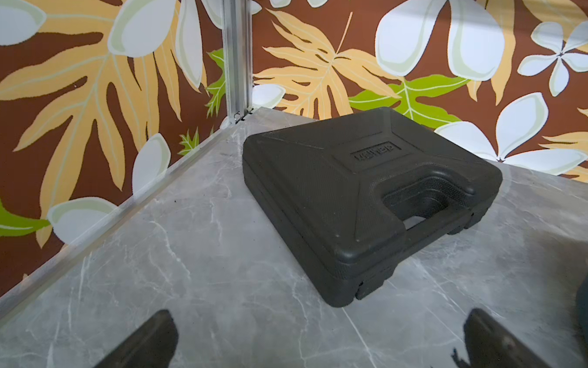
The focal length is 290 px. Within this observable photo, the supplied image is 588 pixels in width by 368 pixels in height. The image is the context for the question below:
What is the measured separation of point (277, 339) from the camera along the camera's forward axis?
22.6 cm

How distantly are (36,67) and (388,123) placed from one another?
1.166 ft

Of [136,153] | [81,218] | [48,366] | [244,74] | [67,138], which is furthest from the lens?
[244,74]

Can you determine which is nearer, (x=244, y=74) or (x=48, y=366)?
(x=48, y=366)

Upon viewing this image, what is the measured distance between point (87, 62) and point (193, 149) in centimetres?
21.2

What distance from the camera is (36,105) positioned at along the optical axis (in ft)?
0.878

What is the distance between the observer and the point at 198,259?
278 millimetres

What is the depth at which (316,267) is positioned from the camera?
0.776ft

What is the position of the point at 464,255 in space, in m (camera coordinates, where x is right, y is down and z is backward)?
(0.175, 0.068, -0.292)

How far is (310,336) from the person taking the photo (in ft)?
0.749

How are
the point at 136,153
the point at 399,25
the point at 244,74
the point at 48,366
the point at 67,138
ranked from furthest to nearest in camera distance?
the point at 244,74
the point at 399,25
the point at 136,153
the point at 67,138
the point at 48,366

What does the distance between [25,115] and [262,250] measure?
228 mm

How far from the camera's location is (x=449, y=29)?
0.396 meters

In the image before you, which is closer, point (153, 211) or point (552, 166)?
point (153, 211)

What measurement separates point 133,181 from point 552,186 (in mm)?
579

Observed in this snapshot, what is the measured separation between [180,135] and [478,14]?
1.522ft

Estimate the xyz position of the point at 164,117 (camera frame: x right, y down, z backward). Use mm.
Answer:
(-177, -87, -416)

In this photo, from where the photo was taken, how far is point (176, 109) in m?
0.435

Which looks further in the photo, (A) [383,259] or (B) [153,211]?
(B) [153,211]

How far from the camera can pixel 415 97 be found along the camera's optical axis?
0.464 m

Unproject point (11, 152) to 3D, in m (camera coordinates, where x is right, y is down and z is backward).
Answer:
(-0.233, -0.026, -0.262)

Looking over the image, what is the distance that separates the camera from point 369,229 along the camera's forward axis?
0.729ft

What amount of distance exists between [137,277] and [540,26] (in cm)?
54.4
